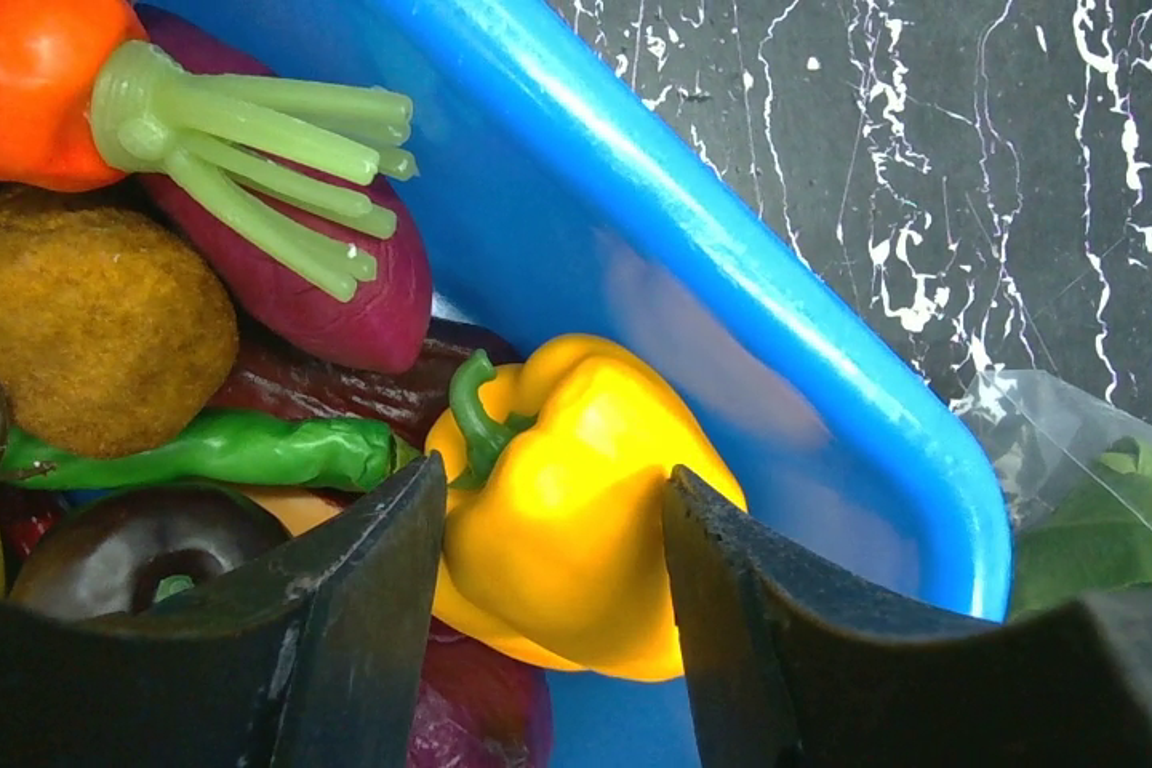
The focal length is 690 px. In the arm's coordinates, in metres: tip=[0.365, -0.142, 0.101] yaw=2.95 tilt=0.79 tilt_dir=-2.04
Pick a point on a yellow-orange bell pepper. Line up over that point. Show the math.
Yellow-orange bell pepper: at (565, 444)
Spot straight below the gripper: (551, 477)
Error right in the picture ≈ -0.001 m
Error up in the picture ≈ 0.009 m
Picture right, in the arm's axes = (cos(yaw), sin(yaw)) = (cos(2.95), sin(2.95)) = (-0.982, 0.190)
Picture up, in the arm's axes = (-sin(yaw), cos(yaw)) = (-0.190, -0.982)
Move = error right × picture right + error up × picture up = -0.001 × (-0.982, 0.190) + 0.009 × (-0.190, -0.982) = (-0.001, -0.009) m
Target = tip + move = (0.365, -0.142) + (-0.001, -0.009) = (0.364, -0.151) m
Length of the move = √((-0.001)² + (-0.009)²) = 0.009 m
Lined up to begin with (within 0.02 m)? 0.009 < 0.02, so yes
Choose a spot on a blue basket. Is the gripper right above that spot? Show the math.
Blue basket: at (589, 232)
Spot straight below the gripper: (551, 477)
Error right in the picture ≈ 0.003 m
Error up in the picture ≈ 0.049 m
Picture right, in the arm's axes = (cos(yaw), sin(yaw)) = (cos(2.95), sin(2.95)) = (-0.982, 0.190)
Picture up, in the arm's axes = (-sin(yaw), cos(yaw)) = (-0.190, -0.982)
Move = error right × picture right + error up × picture up = 0.003 × (-0.982, 0.190) + 0.049 × (-0.190, -0.982) = (-0.012, -0.048) m
Target = tip + move = (0.365, -0.142) + (-0.012, -0.048) = (0.353, -0.190) m
Length of the move = √((-0.012)² + (-0.048)²) = 0.049 m
Lined up (within 0.02 m)? 0.049 ≥ 0.02, so no
